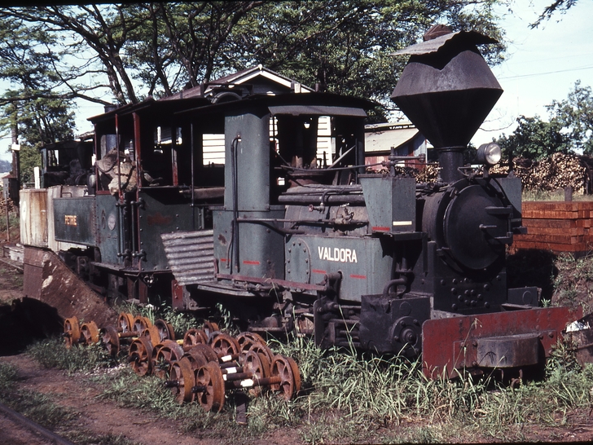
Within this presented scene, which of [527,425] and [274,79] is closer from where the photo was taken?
[527,425]

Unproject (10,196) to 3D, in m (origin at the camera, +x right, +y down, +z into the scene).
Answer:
(-9.84, -0.88, 22.35)

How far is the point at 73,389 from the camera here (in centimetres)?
650

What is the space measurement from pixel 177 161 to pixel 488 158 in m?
4.67

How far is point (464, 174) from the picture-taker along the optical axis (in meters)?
6.00

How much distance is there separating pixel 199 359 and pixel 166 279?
375cm

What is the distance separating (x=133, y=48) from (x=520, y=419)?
60.5ft

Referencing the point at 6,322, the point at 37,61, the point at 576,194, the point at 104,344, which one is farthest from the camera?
the point at 37,61

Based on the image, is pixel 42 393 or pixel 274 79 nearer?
pixel 42 393

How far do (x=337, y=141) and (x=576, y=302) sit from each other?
3820 mm

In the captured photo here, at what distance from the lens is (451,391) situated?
5333 mm

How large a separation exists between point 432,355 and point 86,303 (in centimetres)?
499

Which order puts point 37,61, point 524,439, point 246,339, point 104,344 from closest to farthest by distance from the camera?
point 524,439 < point 246,339 < point 104,344 < point 37,61

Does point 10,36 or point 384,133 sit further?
point 384,133

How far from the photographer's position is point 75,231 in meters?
11.1

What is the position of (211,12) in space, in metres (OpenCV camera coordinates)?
(-2.35, -5.78, 17.94)

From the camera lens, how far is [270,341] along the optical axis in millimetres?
7005

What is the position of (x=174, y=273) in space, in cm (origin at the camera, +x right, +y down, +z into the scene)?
(-150, 63, 804)

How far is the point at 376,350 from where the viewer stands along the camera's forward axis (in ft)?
18.4

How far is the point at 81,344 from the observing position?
7761 millimetres

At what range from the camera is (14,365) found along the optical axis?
740 cm

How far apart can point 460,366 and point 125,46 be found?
58.7ft

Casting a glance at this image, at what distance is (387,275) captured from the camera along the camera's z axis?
19.5ft
